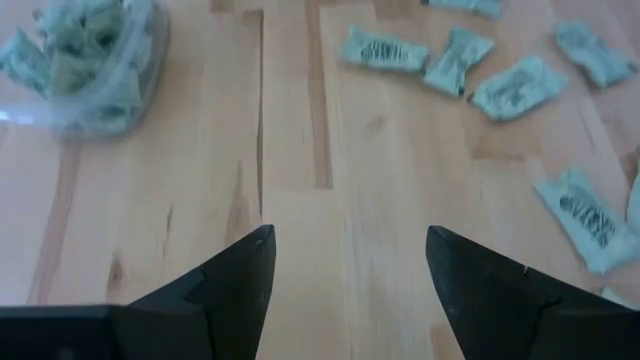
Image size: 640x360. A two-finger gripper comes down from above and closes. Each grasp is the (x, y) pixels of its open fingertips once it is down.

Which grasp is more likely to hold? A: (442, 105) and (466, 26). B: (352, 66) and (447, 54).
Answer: A

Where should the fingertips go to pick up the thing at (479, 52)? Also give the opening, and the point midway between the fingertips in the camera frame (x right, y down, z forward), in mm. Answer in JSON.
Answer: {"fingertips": [[382, 97], [416, 27]], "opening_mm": 68, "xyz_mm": [55, -86, 228]}

